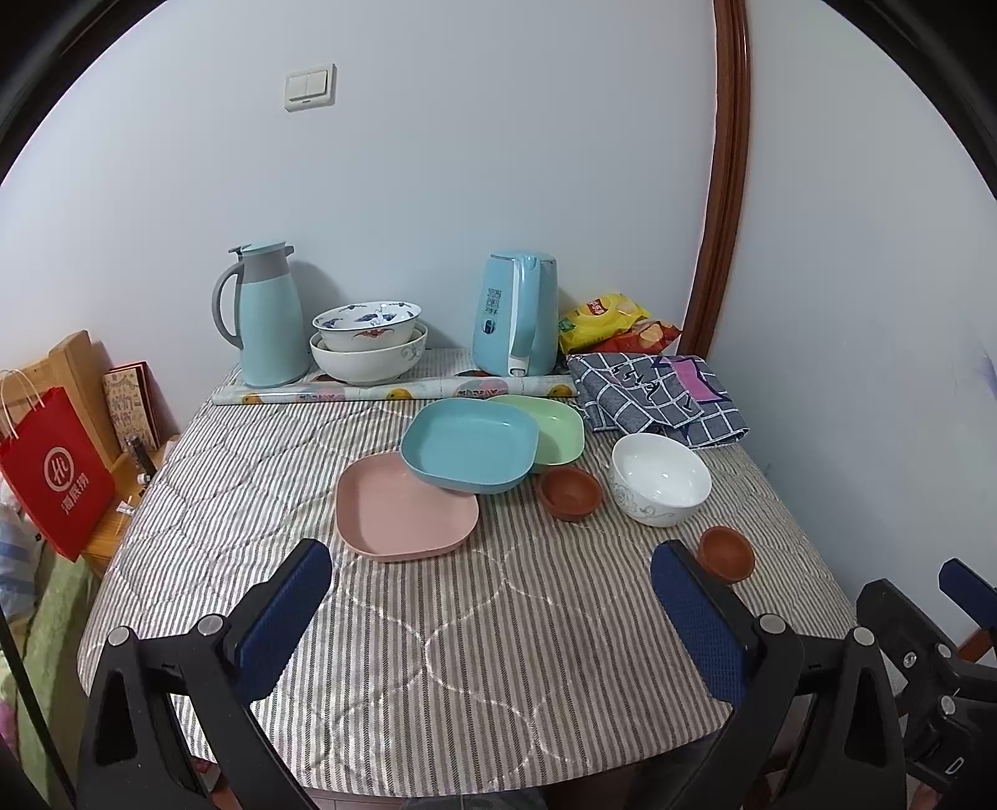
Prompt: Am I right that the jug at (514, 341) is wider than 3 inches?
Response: yep

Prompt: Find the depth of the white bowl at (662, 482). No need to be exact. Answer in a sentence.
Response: In camera coordinates, the white bowl at (662, 482) has a depth of 0.43 meters.

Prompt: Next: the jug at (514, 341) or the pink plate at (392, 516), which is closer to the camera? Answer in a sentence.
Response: Checking the jug at (514, 341) against the pink plate at (392, 516), the one with less depth is the pink plate.

